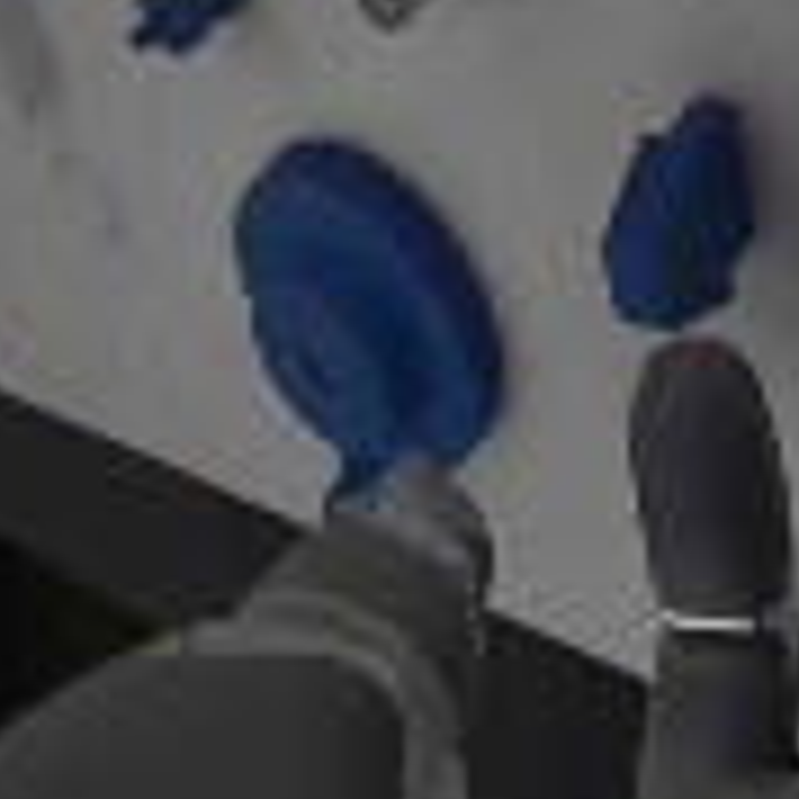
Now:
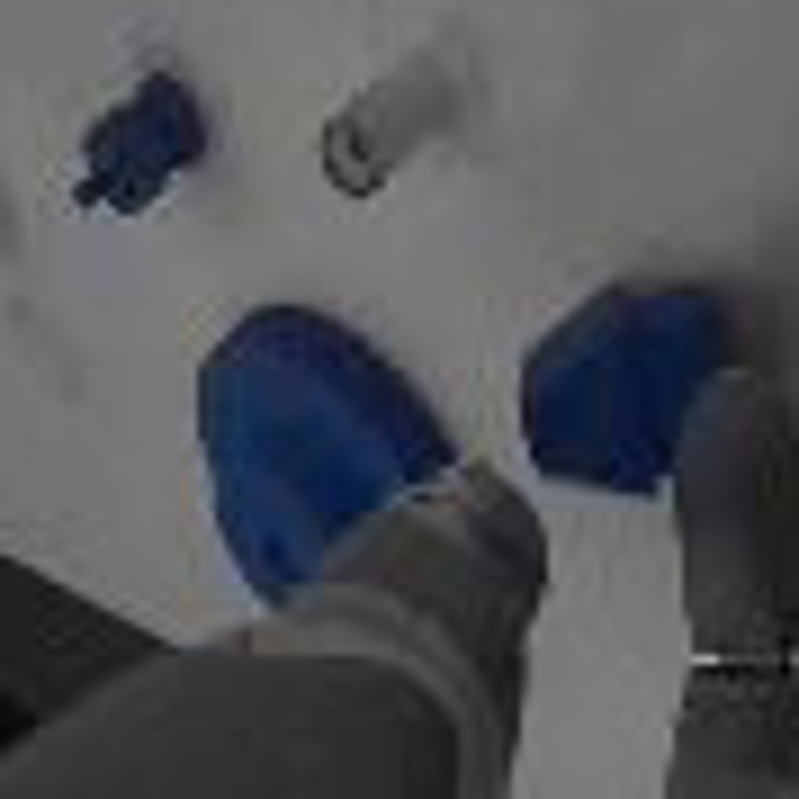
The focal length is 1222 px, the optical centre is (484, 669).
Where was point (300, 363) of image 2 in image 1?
[334, 190]
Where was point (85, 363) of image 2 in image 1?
[126, 206]
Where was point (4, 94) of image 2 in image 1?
out of view
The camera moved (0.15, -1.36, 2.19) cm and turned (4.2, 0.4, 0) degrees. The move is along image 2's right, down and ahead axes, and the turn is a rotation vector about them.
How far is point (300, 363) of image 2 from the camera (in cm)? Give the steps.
Same point in image 1: (334, 190)
Lens distortion: too large to triangulate
Depth by eye ~ 19.2 cm
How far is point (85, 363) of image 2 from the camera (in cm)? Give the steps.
Same point in image 1: (126, 206)
Lens distortion: too large to triangulate
Depth by eye ~ 26.2 cm
